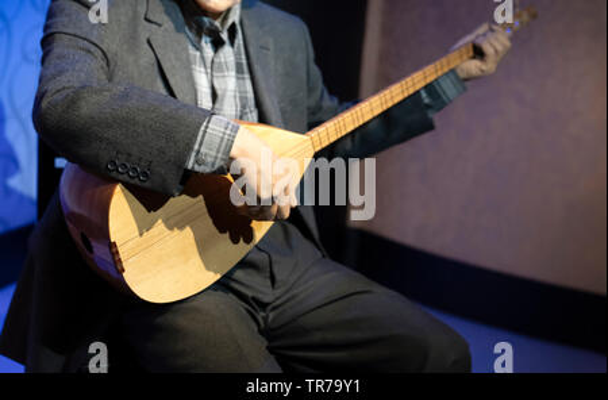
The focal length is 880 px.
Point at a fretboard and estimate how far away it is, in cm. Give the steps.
Position in the image: (385, 99)
Edges: (312, 142), (473, 47)
Span in pixels = √((473 − 312)² + (142 − 47)²) = 187 px
Physical span ≈ 34.1 cm
Depth = focal length × physical span ÷ span in pixels = 880 × 34.1 ÷ 187 = 160.5 cm
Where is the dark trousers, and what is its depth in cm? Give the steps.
Position in the image: (293, 325)
Edges: (123, 322), (466, 343)
Span in pixels = √((466 − 123)² + (343 − 322)²) = 344 px
Physical span ≈ 57.8 cm
Depth = focal length × physical span ÷ span in pixels = 880 × 57.8 ÷ 344 = 147.9 cm
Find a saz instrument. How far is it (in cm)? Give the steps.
Position in the image: (206, 211)
Edges: (88, 264), (534, 16)
Span in pixels = √((534 − 88)² + (264 − 16)²) = 510 px
Physical span ≈ 77.7 cm
Depth = focal length × physical span ÷ span in pixels = 880 × 77.7 ÷ 510 = 134.1 cm
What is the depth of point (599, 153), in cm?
220.2
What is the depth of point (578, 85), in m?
2.184
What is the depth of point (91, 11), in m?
1.379
